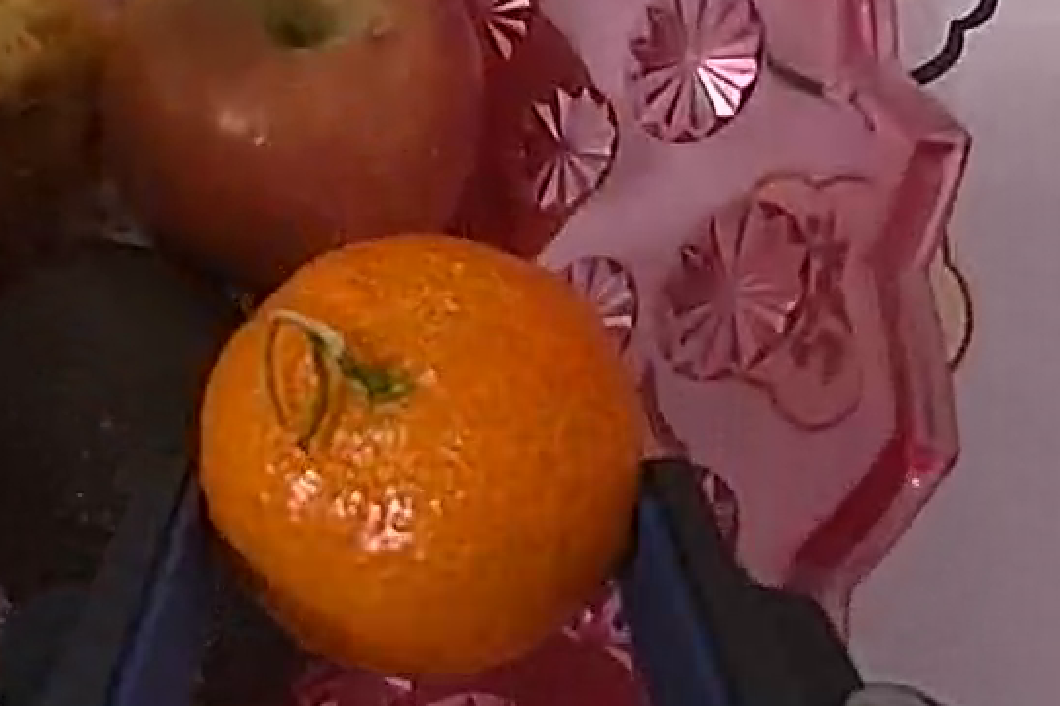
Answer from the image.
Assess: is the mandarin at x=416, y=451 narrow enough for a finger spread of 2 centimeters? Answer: no
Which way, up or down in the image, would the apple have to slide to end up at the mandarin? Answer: down
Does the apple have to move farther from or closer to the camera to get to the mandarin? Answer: closer
